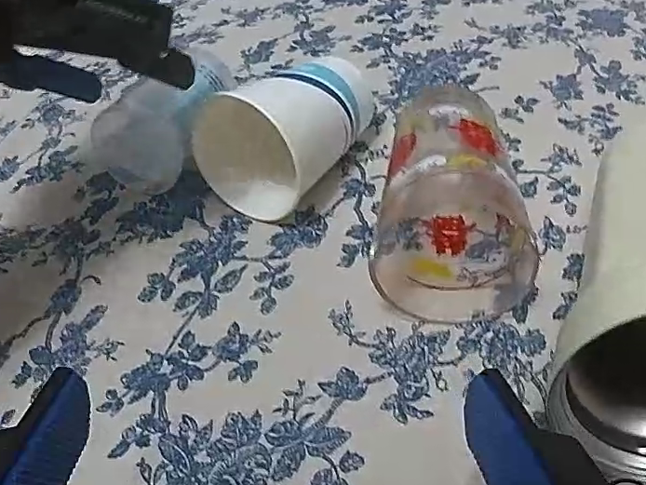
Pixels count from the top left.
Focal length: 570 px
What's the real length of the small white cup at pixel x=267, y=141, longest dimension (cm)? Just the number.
9.9
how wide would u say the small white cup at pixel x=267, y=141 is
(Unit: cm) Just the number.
5.9
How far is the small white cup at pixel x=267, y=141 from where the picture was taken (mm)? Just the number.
271
